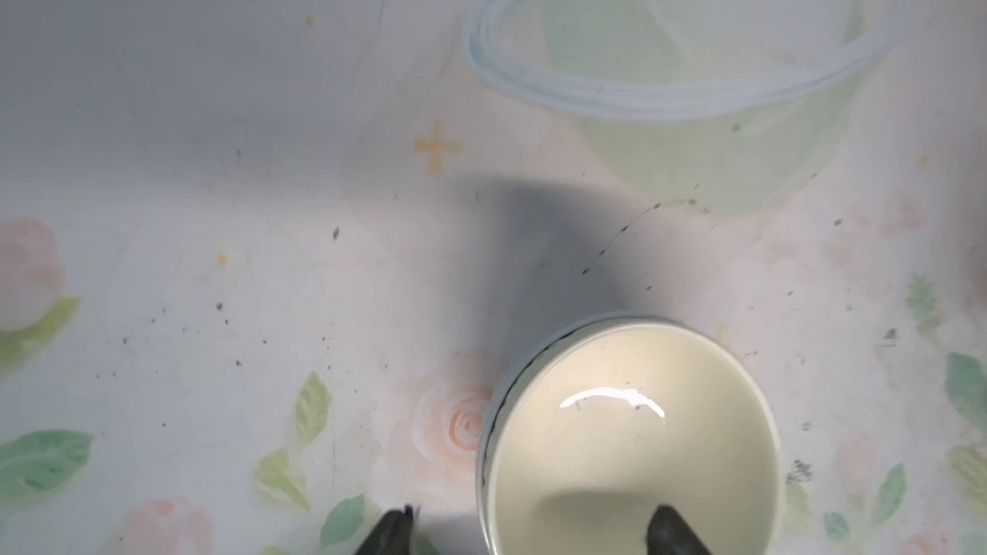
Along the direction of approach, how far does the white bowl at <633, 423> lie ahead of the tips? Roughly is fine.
11 cm or so.
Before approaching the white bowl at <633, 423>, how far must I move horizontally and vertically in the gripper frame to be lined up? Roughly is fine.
The gripper should go 5 cm to the right and 9 cm down.
